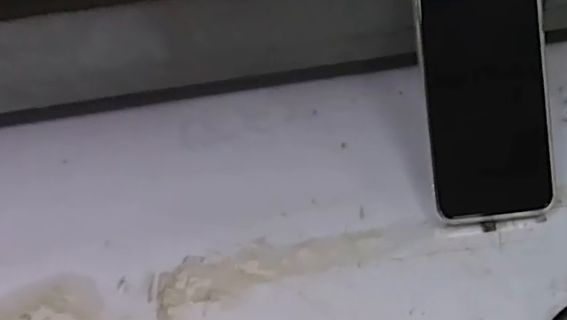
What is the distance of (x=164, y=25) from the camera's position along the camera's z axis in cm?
36.3

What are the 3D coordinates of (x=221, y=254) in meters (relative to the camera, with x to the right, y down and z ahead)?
(-0.035, 0.057, 0.352)

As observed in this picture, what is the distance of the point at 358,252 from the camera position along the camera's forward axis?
1.121 feet

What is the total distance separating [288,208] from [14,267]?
0.533 feet

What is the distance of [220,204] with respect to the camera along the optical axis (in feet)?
1.222

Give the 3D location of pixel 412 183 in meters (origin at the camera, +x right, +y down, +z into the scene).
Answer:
(0.083, 0.015, 0.361)

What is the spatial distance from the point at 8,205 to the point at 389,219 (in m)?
0.239

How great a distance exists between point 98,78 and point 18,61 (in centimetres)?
4.3

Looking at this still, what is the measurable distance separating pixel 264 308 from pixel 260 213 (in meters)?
0.063

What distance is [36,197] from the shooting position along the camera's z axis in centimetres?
39.3

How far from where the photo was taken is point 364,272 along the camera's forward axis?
333mm

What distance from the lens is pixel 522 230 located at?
1.097ft

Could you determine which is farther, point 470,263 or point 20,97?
point 20,97

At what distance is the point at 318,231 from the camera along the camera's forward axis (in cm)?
35.4

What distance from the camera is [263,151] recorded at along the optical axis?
0.393 meters

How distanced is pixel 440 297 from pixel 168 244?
166 mm

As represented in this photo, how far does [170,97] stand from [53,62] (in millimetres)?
76

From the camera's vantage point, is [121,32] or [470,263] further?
[121,32]

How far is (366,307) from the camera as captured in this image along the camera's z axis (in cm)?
32.0

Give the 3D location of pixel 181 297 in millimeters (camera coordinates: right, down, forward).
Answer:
(-57, 79, 339)

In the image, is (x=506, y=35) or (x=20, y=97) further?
(x=20, y=97)
